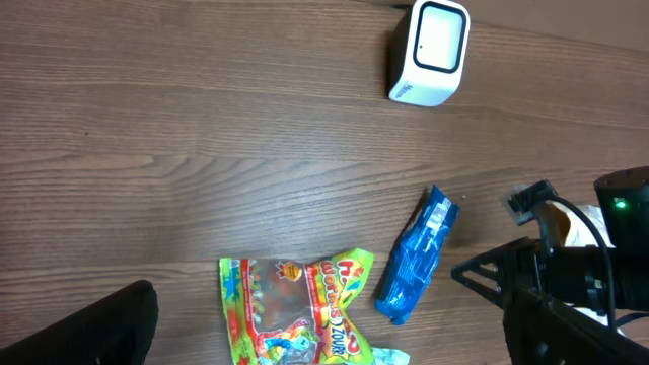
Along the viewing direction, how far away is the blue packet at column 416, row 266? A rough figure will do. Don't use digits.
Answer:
forty-one centimetres
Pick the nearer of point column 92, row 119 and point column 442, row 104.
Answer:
point column 92, row 119
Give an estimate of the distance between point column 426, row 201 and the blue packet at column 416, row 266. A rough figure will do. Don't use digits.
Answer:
nine centimetres
